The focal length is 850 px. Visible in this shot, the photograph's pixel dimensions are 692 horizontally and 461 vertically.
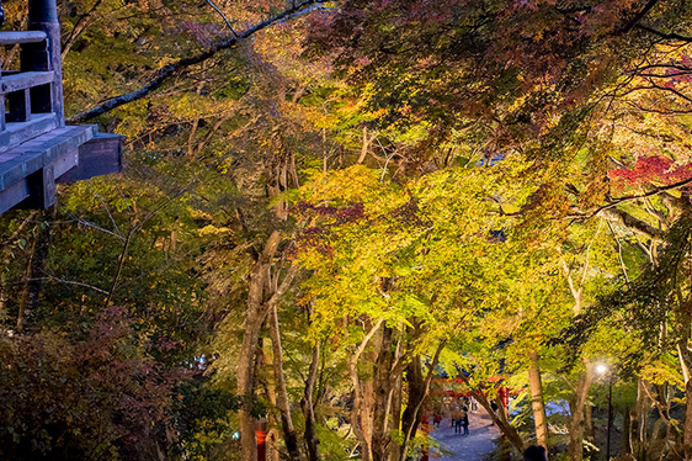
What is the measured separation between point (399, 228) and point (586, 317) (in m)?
5.65

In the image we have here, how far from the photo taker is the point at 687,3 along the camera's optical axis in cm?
708

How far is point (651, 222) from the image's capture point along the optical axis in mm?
12918

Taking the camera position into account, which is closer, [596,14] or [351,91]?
[596,14]

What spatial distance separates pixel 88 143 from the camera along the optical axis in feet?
29.1

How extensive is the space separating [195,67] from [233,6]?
4.54ft

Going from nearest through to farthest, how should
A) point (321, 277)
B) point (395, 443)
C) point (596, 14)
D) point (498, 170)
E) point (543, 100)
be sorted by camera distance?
point (596, 14) → point (543, 100) → point (498, 170) → point (321, 277) → point (395, 443)

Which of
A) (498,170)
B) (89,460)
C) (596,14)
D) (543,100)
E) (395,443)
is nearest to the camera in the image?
(596,14)

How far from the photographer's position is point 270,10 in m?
12.8

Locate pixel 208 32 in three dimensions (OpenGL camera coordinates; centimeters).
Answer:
(-199, 293, -1287)

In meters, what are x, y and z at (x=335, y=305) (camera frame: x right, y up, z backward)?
(-0.14, -1.31, -15.40)

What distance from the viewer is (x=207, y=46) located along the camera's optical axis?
12306 mm

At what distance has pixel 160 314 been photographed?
1305cm

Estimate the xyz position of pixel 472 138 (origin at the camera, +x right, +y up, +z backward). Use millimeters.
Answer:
(1319, 958, -8723)

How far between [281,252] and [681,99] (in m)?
8.32

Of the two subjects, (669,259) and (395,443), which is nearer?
(669,259)

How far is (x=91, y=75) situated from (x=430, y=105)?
6.87 m

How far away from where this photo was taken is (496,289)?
1443 cm

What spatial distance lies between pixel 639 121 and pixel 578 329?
4.20 metres

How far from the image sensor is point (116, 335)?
9899mm

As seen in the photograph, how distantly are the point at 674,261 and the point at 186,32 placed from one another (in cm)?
798

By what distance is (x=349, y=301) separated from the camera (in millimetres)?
15236

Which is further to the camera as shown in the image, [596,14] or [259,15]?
[259,15]
